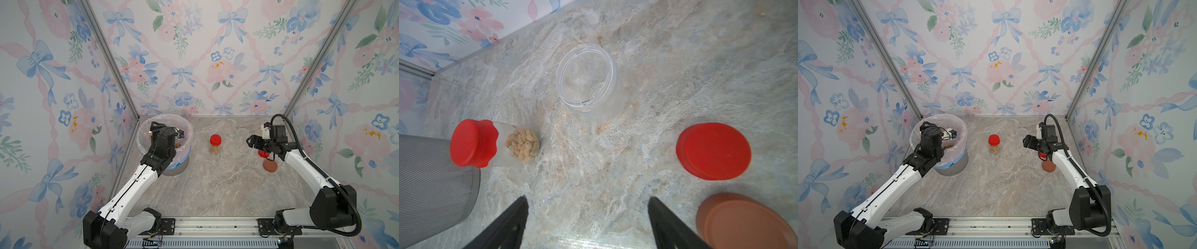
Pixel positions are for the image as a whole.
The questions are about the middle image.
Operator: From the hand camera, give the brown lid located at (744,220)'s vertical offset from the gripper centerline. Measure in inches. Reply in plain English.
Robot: 2.8 inches down.
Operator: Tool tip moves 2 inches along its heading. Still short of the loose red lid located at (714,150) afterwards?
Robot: yep
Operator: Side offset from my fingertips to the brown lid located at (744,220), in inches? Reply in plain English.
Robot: Around 6.8 inches right.
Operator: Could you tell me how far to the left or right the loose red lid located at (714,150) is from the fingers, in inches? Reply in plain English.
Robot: 5.9 inches right, approximately.
